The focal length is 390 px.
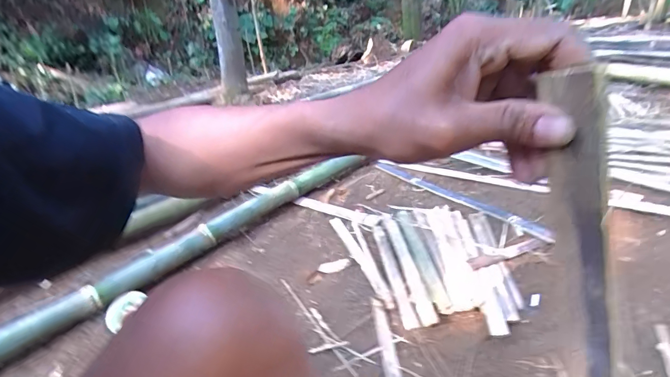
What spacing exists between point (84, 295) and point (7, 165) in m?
0.85

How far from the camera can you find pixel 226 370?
0.887 feet

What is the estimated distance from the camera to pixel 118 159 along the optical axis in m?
0.30

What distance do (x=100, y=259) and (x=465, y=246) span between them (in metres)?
1.06

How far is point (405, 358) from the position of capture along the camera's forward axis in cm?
76.3

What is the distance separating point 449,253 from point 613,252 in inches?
15.68

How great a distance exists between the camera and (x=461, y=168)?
1487 millimetres

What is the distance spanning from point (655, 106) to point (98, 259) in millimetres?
2488

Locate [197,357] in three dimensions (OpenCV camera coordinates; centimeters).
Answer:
(-9.4, 11.6, 26.8)

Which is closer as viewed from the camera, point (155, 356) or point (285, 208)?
point (155, 356)

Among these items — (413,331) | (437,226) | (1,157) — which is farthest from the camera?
(437,226)

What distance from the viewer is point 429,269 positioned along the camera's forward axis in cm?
98.1

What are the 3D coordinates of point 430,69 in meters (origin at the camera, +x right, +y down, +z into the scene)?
(0.048, -0.059, 0.195)

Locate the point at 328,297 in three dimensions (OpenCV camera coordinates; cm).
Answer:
(-1.7, 26.6, 95.6)

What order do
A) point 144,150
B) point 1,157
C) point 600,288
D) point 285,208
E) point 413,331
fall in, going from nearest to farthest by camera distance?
point 600,288
point 1,157
point 144,150
point 413,331
point 285,208

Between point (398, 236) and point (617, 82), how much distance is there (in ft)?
6.17

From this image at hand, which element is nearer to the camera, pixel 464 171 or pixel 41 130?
pixel 41 130

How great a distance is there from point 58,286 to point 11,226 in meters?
1.07

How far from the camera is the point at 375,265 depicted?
3.348 feet

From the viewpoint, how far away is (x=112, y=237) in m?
0.29

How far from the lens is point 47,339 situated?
2.937ft

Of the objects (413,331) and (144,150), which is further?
(413,331)

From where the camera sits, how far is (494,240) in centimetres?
102.7
